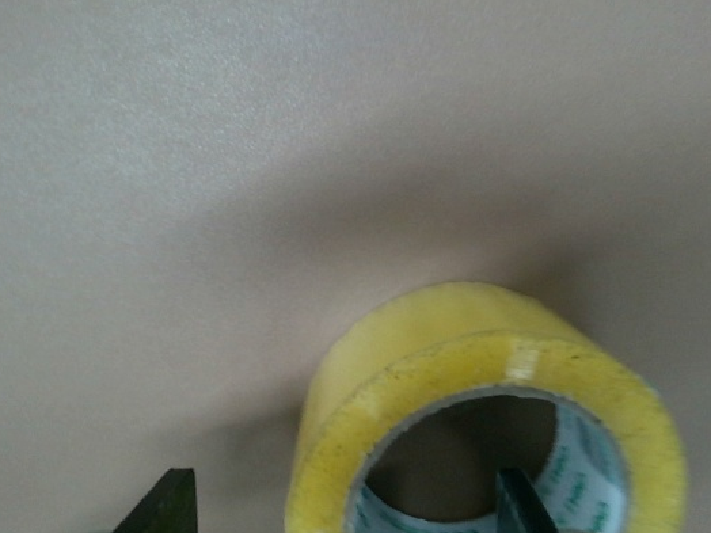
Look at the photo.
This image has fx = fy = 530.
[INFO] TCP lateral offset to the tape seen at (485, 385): Right: 3.5 cm
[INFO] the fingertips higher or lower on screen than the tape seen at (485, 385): Lower
